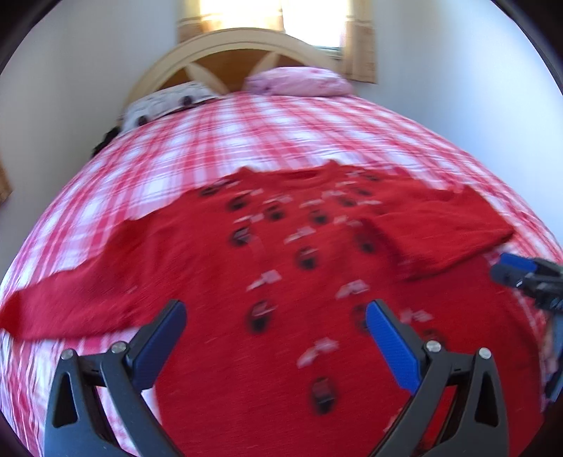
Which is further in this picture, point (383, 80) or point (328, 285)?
point (383, 80)

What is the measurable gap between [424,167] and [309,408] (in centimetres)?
49.0

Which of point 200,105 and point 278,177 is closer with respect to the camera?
point 278,177

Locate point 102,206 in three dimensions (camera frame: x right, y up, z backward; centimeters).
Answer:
(-33.8, 6.5, -32.0)

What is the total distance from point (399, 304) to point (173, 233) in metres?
0.252

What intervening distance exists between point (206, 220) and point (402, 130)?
28.41 inches

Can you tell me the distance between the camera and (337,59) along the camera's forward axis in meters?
1.189

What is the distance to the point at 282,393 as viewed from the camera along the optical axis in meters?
0.123

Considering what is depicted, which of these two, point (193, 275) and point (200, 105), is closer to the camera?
point (193, 275)

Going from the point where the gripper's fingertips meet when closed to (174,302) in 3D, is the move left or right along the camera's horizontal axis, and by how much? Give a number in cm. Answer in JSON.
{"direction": "left", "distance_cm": 5.1}

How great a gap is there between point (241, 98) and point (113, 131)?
41.78 inches

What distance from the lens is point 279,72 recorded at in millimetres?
1002

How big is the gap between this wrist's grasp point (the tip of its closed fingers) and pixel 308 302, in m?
0.056

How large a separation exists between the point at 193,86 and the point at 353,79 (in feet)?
4.039

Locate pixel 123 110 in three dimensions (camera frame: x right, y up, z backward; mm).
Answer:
(-1183, 1011, -1139)

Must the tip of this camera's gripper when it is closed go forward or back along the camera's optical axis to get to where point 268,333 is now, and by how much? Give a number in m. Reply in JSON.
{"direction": "forward", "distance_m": 0.027}

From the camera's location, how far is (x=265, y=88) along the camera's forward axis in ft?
3.311

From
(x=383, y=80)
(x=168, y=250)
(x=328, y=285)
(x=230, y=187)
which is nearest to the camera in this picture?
(x=328, y=285)

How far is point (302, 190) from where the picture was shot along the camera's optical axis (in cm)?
29.6

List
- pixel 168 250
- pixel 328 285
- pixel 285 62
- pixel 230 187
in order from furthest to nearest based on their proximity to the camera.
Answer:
pixel 285 62
pixel 230 187
pixel 168 250
pixel 328 285

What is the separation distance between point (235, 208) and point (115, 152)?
695 mm

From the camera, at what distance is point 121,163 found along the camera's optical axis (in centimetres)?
48.8

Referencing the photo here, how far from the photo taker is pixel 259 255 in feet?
0.708

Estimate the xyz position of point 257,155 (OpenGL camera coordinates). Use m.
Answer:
(-0.034, 0.165, -0.395)

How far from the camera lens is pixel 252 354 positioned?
0.478 ft

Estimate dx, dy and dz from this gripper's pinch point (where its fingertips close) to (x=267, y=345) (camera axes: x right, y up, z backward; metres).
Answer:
(-0.005, -0.046, -0.020)

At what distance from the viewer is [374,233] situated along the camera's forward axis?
0.730 ft
